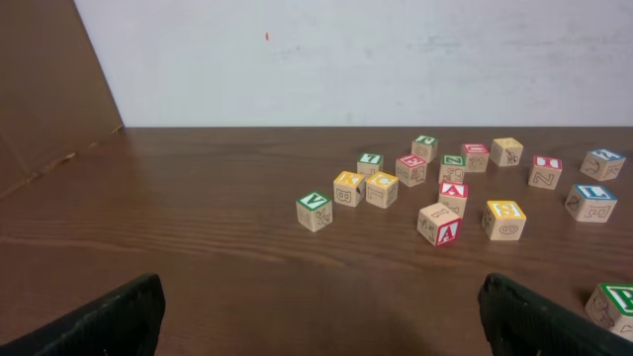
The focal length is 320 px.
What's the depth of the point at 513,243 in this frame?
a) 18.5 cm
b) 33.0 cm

b

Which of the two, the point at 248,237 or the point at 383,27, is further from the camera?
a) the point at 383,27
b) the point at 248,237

a

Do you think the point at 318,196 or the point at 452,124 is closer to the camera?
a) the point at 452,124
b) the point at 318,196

b

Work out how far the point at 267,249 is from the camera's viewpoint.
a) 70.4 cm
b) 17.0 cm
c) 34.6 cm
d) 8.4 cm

c

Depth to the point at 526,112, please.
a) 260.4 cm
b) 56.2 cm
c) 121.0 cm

b

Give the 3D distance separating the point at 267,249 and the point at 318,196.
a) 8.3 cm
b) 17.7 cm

a

